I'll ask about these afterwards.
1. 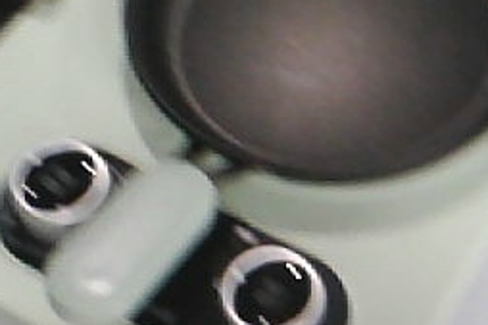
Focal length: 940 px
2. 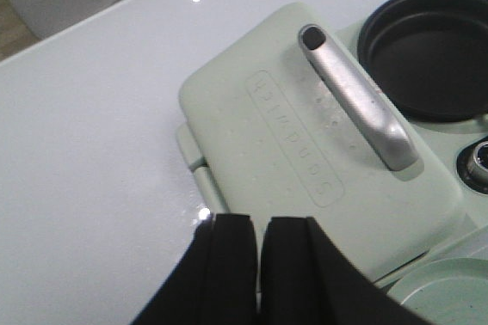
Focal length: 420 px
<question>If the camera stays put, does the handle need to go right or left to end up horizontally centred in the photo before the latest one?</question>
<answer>Right</answer>
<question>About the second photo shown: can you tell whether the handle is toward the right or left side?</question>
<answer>Right</answer>
